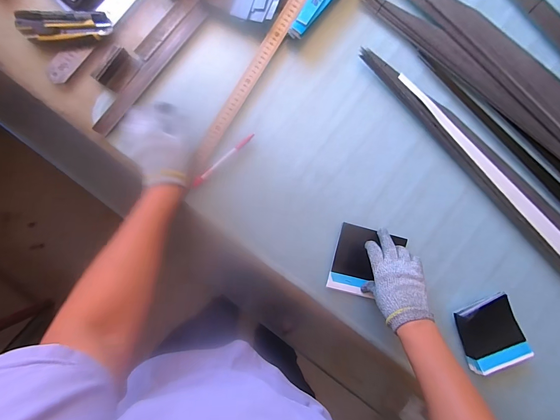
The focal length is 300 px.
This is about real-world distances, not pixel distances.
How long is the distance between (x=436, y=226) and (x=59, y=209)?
147.3 centimetres

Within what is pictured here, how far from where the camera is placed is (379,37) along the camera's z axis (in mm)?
585

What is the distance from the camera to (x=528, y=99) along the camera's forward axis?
60.1cm

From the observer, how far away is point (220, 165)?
1.754 ft

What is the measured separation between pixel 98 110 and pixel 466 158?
685mm

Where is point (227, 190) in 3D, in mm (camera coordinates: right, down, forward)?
(-96, -35, 545)

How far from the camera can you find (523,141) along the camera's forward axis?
0.61m

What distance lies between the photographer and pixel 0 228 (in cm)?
126.4

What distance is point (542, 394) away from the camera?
25.00 inches

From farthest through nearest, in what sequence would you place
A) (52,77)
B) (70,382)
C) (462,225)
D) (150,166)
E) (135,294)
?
(462,225)
(52,77)
(150,166)
(135,294)
(70,382)

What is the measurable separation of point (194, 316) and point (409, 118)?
1.795ft

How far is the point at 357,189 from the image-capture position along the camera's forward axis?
57.0 centimetres

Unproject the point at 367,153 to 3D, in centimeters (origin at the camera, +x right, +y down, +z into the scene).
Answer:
(16.7, -10.8, 57.2)

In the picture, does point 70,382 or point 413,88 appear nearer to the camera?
point 70,382

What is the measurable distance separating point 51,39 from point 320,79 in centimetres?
46.7

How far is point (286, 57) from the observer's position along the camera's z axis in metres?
0.57

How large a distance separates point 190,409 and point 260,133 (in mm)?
431

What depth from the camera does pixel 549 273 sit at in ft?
2.02

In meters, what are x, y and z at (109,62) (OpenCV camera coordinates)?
(-0.295, -0.255, 0.517)

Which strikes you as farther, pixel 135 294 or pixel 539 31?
pixel 539 31

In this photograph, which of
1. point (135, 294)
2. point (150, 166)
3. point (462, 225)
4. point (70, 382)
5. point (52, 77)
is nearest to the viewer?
point (70, 382)

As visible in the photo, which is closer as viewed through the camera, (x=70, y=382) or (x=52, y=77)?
(x=70, y=382)

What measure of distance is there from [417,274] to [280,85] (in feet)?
1.35
